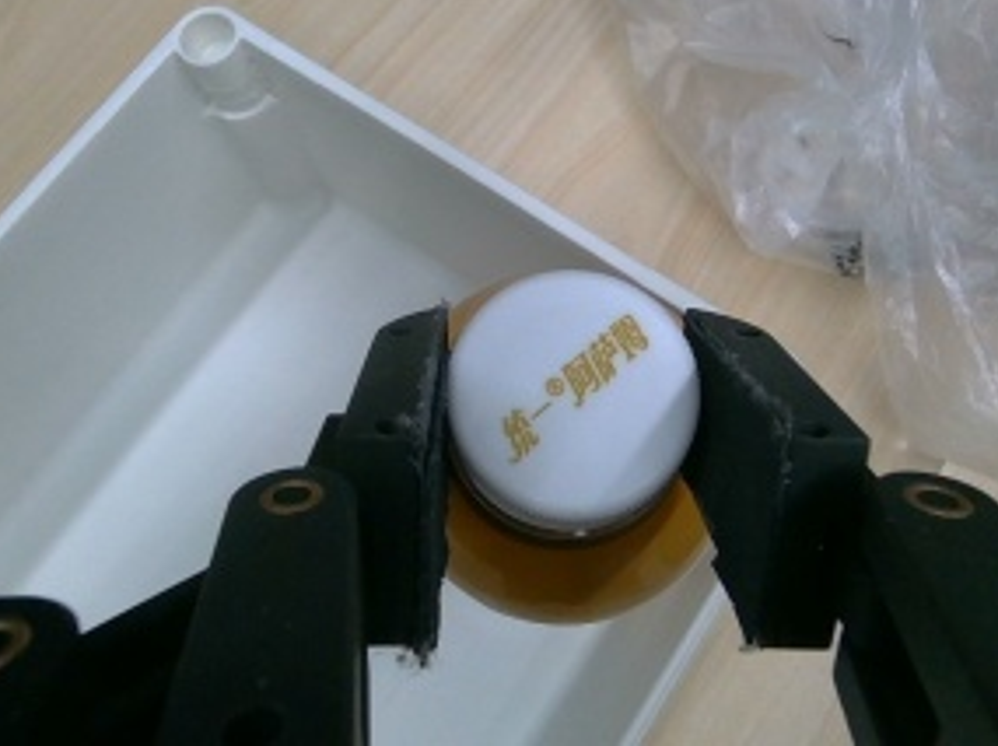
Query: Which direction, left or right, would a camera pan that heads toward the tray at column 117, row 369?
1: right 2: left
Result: 2
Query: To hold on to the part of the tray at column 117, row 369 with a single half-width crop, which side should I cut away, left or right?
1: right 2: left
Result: 1
